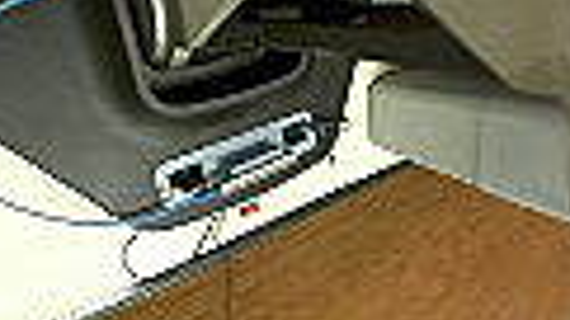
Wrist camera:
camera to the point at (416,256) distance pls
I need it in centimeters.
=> 148
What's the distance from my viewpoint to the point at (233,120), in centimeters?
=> 51
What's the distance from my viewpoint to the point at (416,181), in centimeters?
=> 138
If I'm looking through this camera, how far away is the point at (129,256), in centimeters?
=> 84
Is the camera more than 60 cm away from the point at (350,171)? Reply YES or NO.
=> YES
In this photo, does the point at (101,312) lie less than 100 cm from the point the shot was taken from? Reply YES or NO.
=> YES
